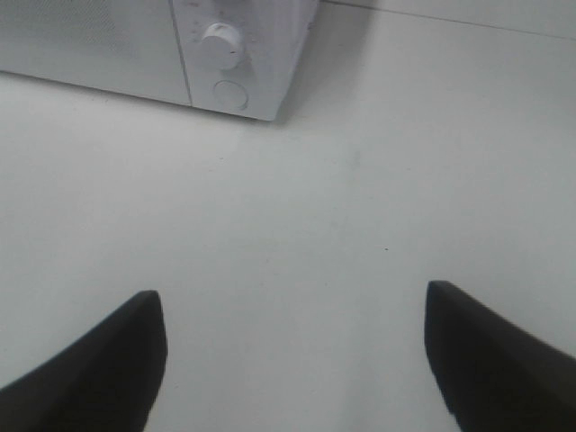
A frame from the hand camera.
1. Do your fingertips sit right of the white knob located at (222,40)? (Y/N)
Y
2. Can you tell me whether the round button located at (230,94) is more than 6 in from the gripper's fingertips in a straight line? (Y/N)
Y
